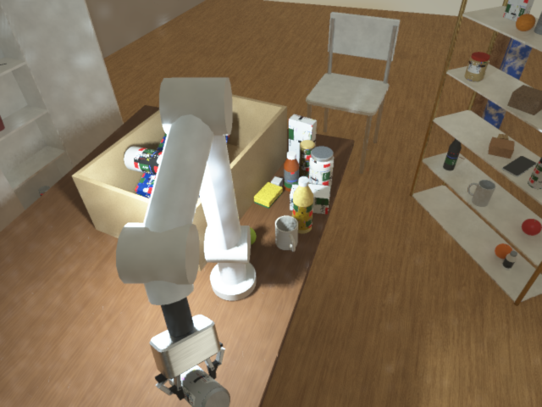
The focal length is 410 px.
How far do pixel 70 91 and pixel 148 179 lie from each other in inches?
50.99

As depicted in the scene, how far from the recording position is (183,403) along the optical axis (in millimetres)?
903

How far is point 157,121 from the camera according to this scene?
140.7cm

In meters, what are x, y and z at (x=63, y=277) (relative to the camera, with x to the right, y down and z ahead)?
(-0.594, 0.213, 1.168)

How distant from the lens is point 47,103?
7.408 ft

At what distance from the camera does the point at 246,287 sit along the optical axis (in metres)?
1.085

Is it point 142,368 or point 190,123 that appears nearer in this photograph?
point 190,123

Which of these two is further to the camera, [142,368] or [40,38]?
[40,38]

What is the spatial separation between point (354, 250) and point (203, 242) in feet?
4.118

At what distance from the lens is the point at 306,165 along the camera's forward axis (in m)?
1.427

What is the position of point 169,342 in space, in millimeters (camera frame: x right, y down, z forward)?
(-160, 219, 643)

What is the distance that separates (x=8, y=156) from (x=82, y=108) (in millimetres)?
506

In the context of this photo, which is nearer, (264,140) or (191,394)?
(191,394)

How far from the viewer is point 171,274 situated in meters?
0.600

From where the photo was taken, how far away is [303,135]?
4.669ft

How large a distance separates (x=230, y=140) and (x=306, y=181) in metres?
0.561

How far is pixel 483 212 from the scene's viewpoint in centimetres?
200.8
